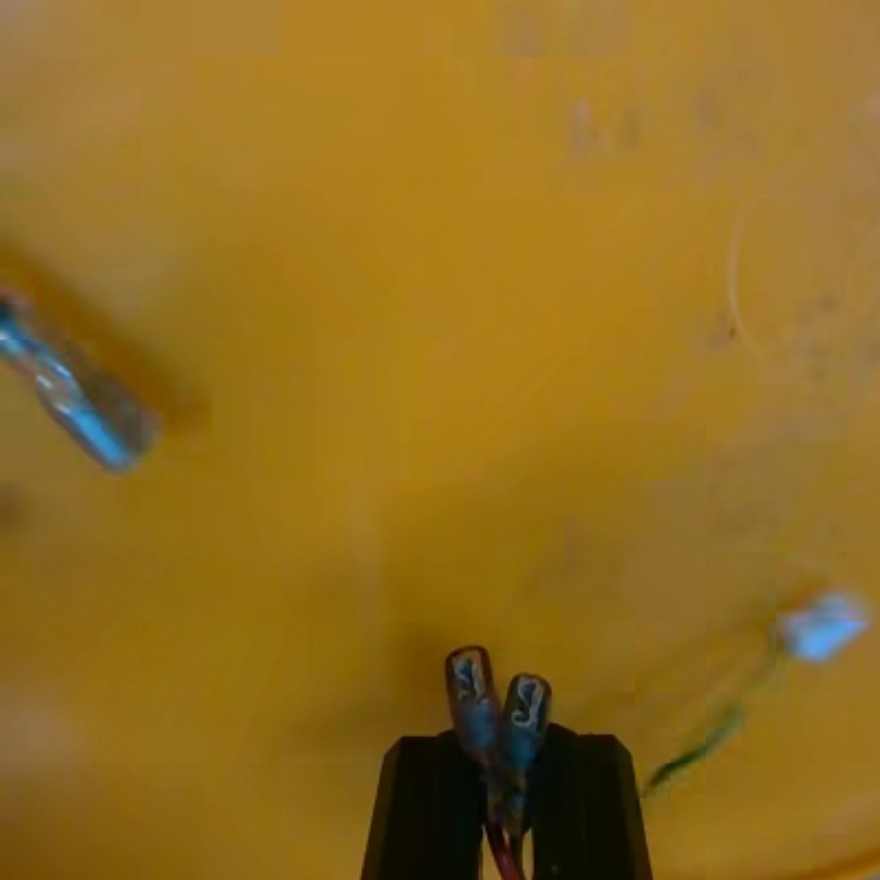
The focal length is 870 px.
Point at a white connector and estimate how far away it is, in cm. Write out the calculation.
Position in the image: (817, 631)
Opposite edges: (783, 647), (862, 609)
Size in the image = √((862 - 783)² + (647 - 609)²) = 88 px
True size ≈ 1.1 cm
Depth = focal length × true size / size in the image = 870 × 1.1 / 88 = 10.9 cm
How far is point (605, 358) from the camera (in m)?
0.090
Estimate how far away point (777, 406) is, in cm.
9.5
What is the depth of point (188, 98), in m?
0.074
